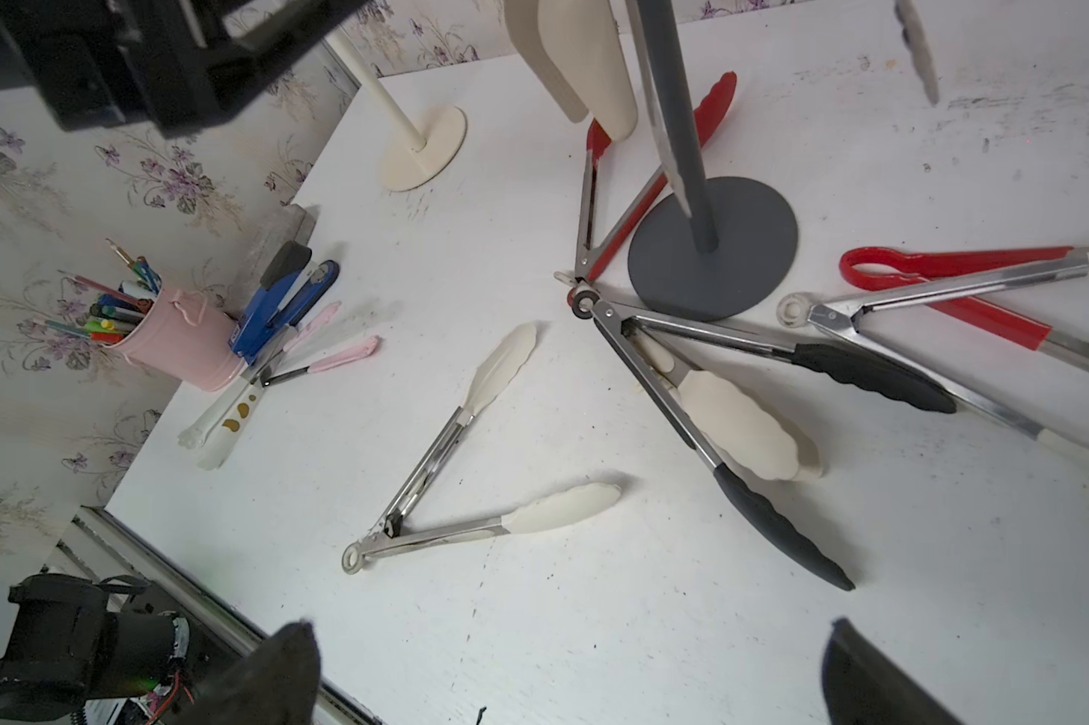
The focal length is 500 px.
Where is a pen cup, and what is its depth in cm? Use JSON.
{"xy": [179, 338], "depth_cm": 57.6}
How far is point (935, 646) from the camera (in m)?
0.27
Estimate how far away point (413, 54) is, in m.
0.81
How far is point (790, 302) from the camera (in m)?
0.37
